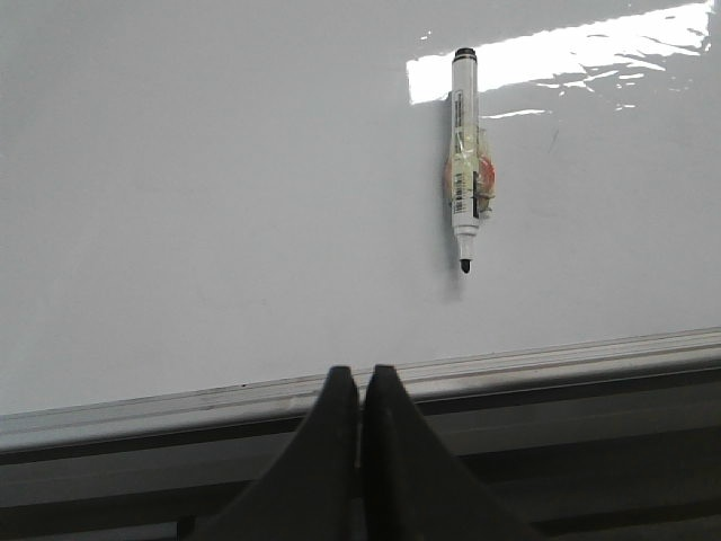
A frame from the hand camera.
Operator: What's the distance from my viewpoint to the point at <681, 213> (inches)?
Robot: ~12.9 inches
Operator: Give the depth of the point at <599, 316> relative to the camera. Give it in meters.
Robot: ~0.316 meters
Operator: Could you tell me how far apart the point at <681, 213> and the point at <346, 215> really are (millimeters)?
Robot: ~197 millimeters
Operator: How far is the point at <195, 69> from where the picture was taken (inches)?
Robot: ~14.9 inches
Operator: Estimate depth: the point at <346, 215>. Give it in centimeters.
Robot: ~34.0 centimeters
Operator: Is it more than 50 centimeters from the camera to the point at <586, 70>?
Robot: no
